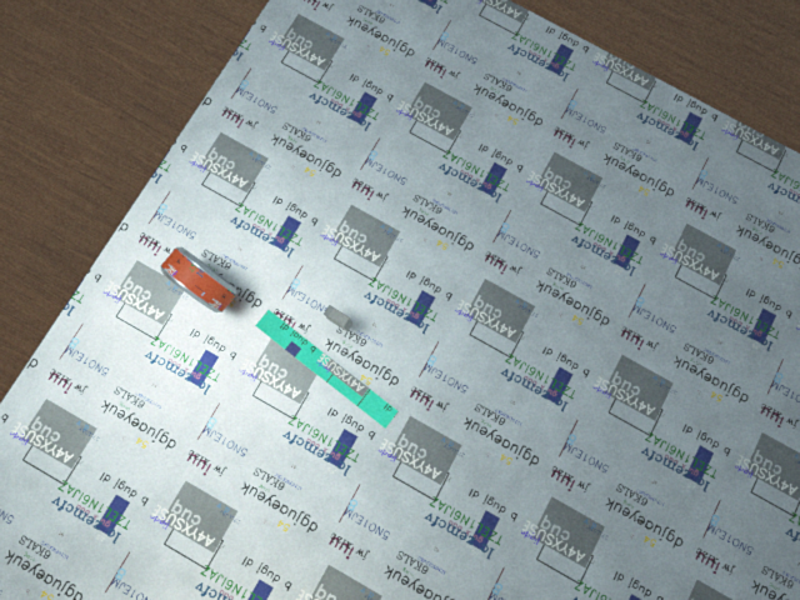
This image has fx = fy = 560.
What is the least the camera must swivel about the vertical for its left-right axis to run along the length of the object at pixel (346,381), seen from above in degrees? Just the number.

38

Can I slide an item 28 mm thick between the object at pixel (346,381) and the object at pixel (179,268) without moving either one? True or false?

true

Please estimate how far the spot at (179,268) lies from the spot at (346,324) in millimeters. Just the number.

190

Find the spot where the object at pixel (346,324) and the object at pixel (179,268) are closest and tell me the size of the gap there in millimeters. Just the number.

106

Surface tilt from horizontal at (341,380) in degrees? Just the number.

0

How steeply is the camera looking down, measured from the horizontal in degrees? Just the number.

81

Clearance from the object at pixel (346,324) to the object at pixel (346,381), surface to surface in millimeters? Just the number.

34

